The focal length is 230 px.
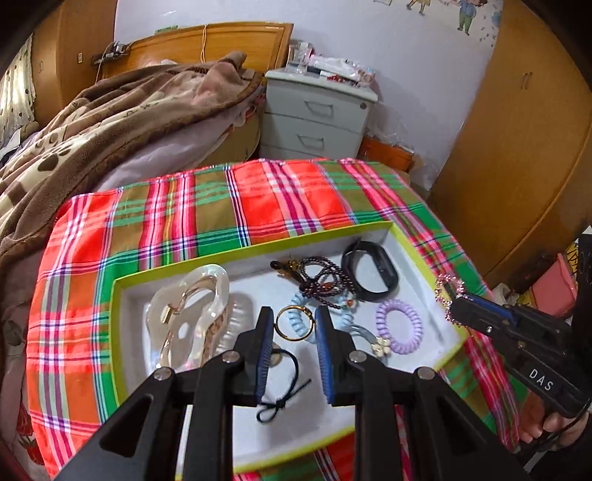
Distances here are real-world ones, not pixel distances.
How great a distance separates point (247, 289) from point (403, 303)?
0.149 m

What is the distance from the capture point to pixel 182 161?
449mm

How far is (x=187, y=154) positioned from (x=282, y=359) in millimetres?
490

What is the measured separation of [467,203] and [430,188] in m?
0.431

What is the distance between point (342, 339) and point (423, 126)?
4.509ft

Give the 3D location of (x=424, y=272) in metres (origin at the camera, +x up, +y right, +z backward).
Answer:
(-0.019, 0.134, -0.204)

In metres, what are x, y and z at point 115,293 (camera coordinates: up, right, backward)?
(-0.031, -0.139, -0.137)

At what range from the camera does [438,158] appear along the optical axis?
1.093 metres

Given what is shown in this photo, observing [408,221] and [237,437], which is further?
[408,221]

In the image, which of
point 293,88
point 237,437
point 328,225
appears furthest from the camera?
point 293,88

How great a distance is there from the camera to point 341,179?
32.2cm

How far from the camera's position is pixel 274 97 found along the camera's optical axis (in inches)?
26.87

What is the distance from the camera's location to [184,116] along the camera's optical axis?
0.422 meters

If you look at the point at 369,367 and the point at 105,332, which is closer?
the point at 369,367

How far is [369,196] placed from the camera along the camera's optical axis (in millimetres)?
310

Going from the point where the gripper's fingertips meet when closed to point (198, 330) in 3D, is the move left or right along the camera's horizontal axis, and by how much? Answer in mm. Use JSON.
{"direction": "left", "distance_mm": 60}

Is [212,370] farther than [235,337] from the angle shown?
No

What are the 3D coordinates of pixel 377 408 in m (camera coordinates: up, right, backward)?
(-0.045, 0.025, -0.052)

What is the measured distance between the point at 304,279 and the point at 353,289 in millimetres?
46

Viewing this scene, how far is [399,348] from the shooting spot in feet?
0.562

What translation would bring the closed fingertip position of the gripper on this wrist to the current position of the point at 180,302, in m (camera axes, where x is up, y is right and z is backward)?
(0.001, -0.079, -0.013)

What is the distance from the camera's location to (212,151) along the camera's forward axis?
58.0cm

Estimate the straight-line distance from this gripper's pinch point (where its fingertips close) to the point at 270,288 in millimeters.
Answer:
69

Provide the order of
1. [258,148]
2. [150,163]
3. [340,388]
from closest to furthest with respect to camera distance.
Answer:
[340,388]
[150,163]
[258,148]

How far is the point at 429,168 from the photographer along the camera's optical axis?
1.161 metres

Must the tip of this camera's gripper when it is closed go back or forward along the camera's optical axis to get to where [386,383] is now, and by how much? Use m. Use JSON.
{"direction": "back", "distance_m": 0.068}

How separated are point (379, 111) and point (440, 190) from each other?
2.048 feet
